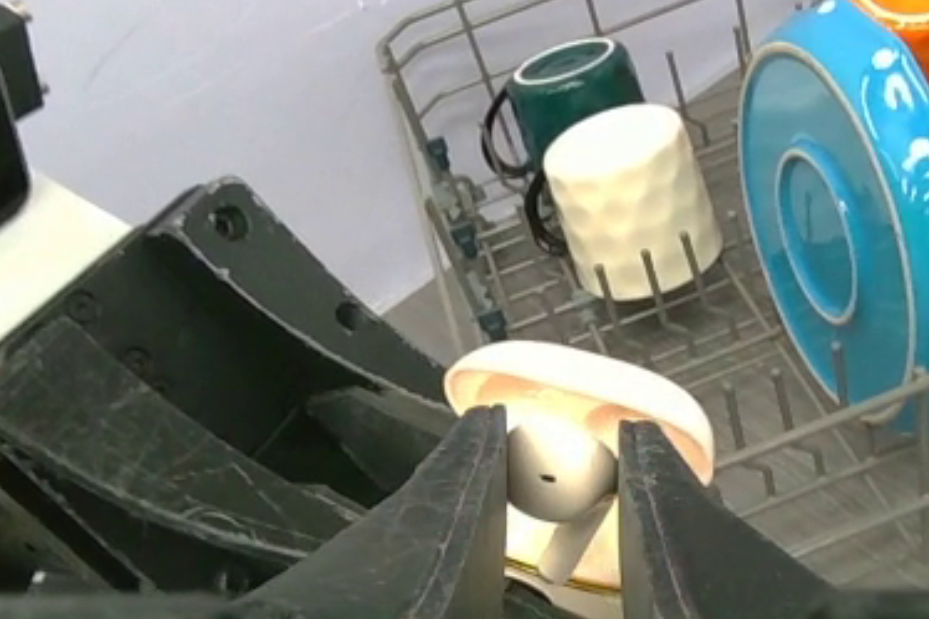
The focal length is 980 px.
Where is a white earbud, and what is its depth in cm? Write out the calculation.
Position in the image: (560, 468)
Endpoints: (562, 418), (562, 520)
Apparent span = 520 - 418 = 102 px
Actual span ≈ 1.6 cm
Depth = focal length · actual span / apparent span = 980 · 1.6 / 102 = 15.4 cm
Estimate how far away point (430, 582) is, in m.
0.086
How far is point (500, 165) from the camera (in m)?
0.682
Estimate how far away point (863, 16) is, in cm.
37.0
